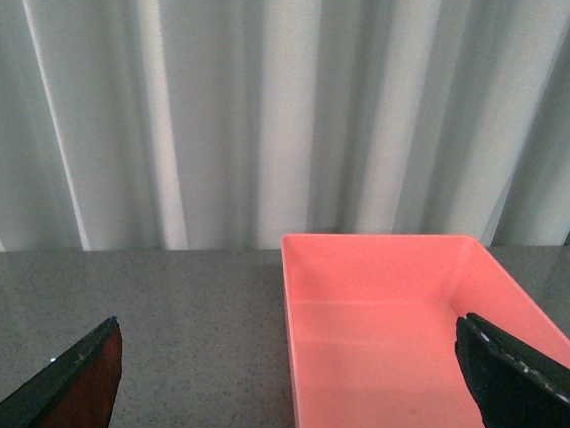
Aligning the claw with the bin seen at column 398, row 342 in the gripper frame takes 17.4 cm right and 28.4 cm down.
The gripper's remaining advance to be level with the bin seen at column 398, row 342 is 27.9 cm.
